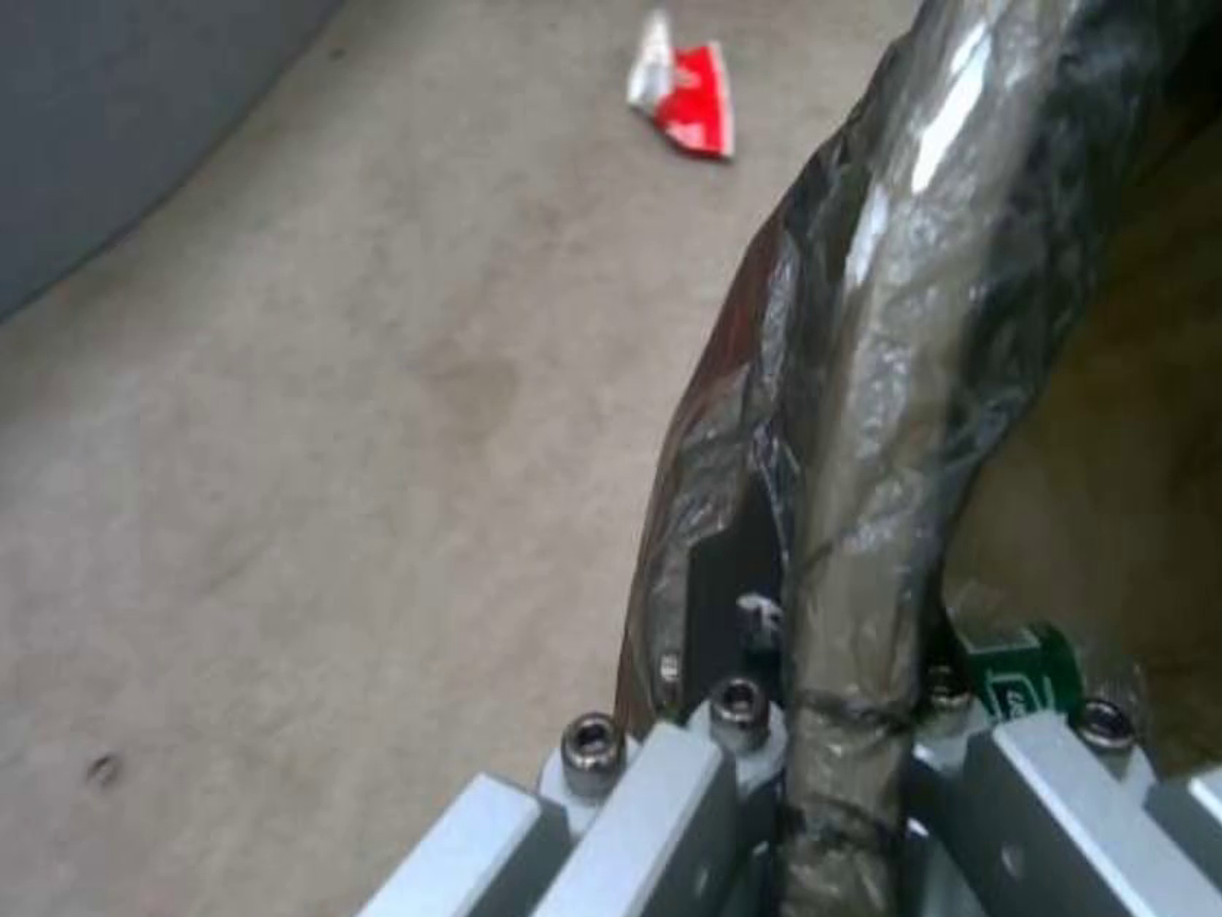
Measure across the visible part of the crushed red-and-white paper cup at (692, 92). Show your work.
Real span: about 11.4 cm
Endpoints: (635, 57), (732, 116)
Apparent span = sqrt((732 - 635)^2 + (116 - 57)^2) = 114 px
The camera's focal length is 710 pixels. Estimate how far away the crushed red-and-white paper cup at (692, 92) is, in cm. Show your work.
Distance from the camera = focal length * real span / apparent span = 710 * 11.4 / 114 = 71.0 cm
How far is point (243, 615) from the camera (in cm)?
43.5
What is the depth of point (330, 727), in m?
0.410
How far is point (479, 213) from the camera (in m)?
0.638
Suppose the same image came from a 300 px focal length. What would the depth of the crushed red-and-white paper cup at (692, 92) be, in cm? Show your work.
Distance from the camera = focal length * real span / apparent span = 300 * 11.4 / 114 = 30.0 cm
